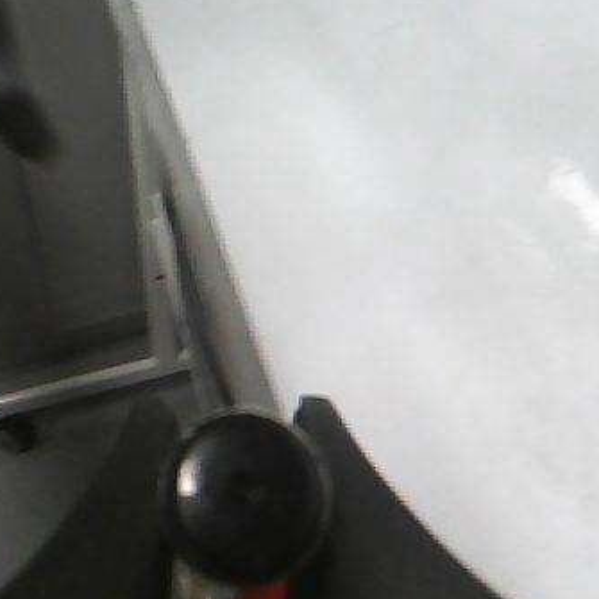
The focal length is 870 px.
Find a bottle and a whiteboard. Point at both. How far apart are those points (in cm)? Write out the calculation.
Bottle: at (249, 489), depth ≈ 7.4 cm
Whiteboard: at (517, 176), depth ≈ 31.8 cm
Difference across the image ≈ 10.8 cm
Depth difference = 31.8 - 7.4 = 24.4 cm
Straight-line distance = sqrt(difference across the image^2 + depth difference^2) = sqrt(10.8^2 + 24.4^2) = 26.7 cm
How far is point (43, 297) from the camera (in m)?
1.290
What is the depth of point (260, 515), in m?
0.073
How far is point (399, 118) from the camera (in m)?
0.371
